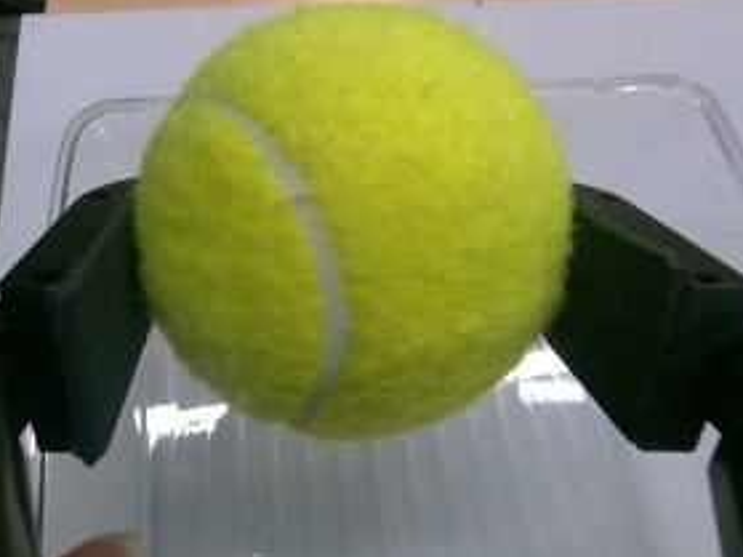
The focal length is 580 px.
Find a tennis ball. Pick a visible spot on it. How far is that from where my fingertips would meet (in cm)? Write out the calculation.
Where the fingertips would meet: pixel (331, 244), depth ≈ 10.8 cm
Tennis ball: pixel (355, 195), depth ≈ 7.3 cm
Ahead = object depth - fingertip depth = 7.3 - 10.8 = -3.5 cm
Right of the fingertips ≈ 0.2 cm
Down from the fingertips ≈ -0.5 cm
Distance = sqrt(ahead^2 + right^2 + down^2) = sqrt((-3.5)^2 + 0.2^2 + (-0.5)^2) = 3.5 cm
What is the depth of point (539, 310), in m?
0.09
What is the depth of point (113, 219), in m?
0.09
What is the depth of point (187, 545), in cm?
15.7
